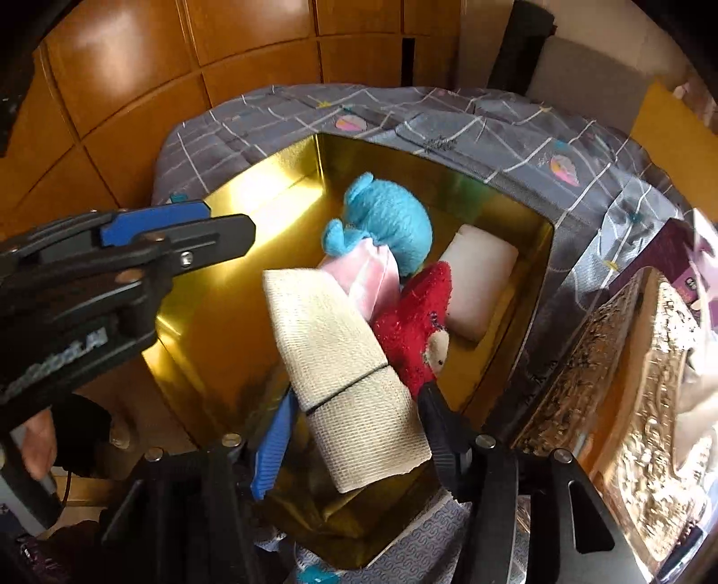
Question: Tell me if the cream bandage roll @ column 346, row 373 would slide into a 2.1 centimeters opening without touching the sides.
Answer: no

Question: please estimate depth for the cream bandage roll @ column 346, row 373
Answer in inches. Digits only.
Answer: 4.4

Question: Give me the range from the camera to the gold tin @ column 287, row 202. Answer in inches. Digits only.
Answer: 11.0

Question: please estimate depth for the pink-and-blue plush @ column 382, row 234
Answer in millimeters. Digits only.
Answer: 176

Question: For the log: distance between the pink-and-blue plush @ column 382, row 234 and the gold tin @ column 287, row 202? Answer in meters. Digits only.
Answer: 0.156

